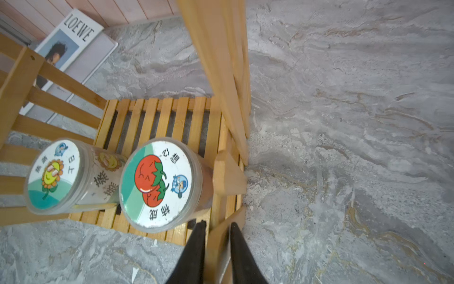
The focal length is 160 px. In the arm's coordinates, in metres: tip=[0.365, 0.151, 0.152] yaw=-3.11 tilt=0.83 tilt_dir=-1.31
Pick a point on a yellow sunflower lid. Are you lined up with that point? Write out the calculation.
Yellow sunflower lid: pixel (54, 170)
Going straight down, the gripper lands at: (218, 230)
Error right in the picture ≈ -0.203 m
Error up in the picture ≈ 0.045 m
Picture right, in the arm's axes = (cos(yaw), sin(yaw)) = (cos(-3.11), sin(-3.11)) = (-1.000, -0.032)
Picture up, in the arm's axes = (-sin(yaw), cos(yaw)) = (0.032, -1.000)
Move = error right · picture right + error up · picture up = -0.203 · (-1.000, -0.032) + 0.045 · (0.032, -1.000) = (0.204, -0.039) m
Goal = tip + move = (0.365, 0.151) + (0.204, -0.039) = (0.569, 0.112) m
Distance to move = √(0.204² + (-0.039)²) = 0.208 m
Lined up (within 0.02 m)? 0.208 ≥ 0.02, so no
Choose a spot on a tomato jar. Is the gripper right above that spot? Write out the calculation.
Tomato jar: pixel (166, 182)
Going straight down, the gripper lands at: (218, 230)
Error right in the picture ≈ -0.060 m
Error up in the picture ≈ 0.030 m
Picture right, in the arm's axes = (cos(yaw), sin(yaw)) = (cos(-3.11), sin(-3.11)) = (-1.000, -0.032)
Picture up, in the arm's axes = (-sin(yaw), cos(yaw)) = (0.032, -1.000)
Move = error right · picture right + error up · picture up = -0.060 · (-1.000, -0.032) + 0.030 · (0.032, -1.000) = (0.061, -0.028) m
Goal = tip + move = (0.365, 0.151) + (0.061, -0.028) = (0.426, 0.123) m
Distance to move = √(0.061² + (-0.028)²) = 0.067 m
Lined up (within 0.02 m)? 0.067 ≥ 0.02, so no
